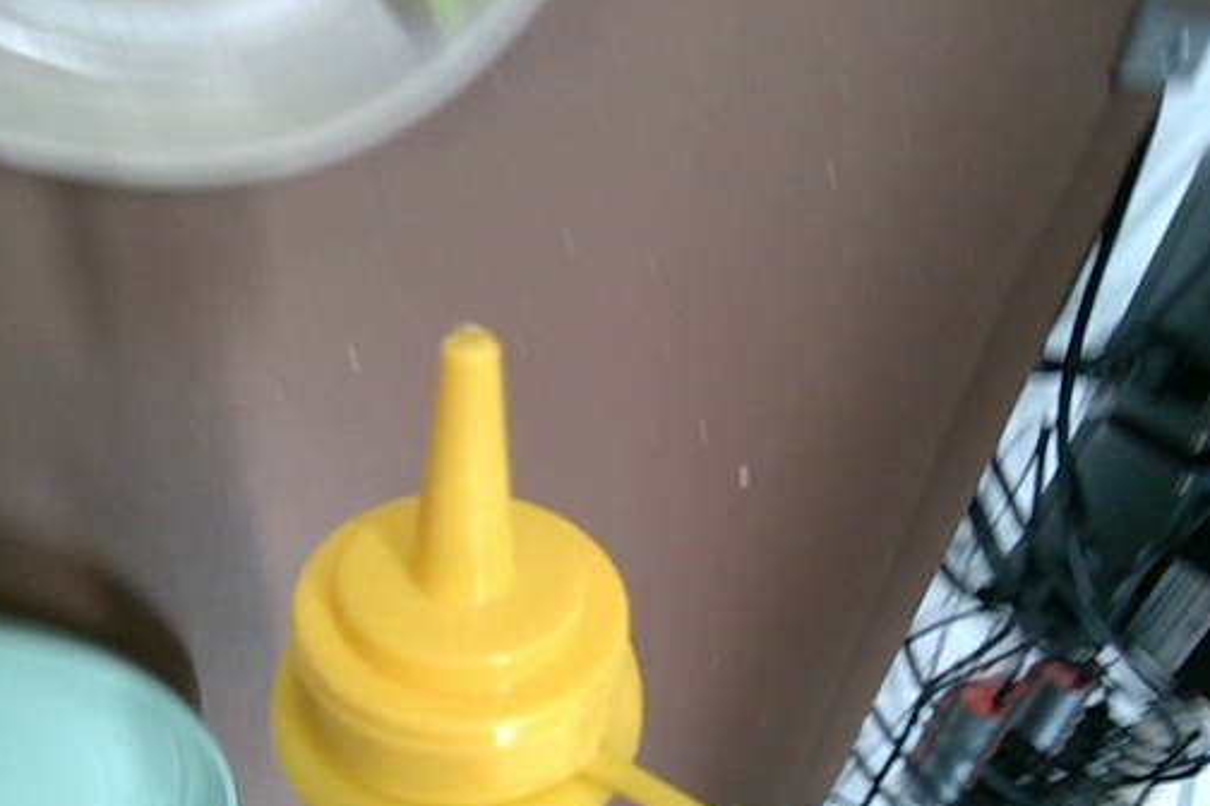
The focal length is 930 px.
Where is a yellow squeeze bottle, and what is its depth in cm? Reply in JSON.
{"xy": [459, 670], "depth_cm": 9.6}
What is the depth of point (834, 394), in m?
0.38
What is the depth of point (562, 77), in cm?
25.5
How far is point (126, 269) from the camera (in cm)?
23.4
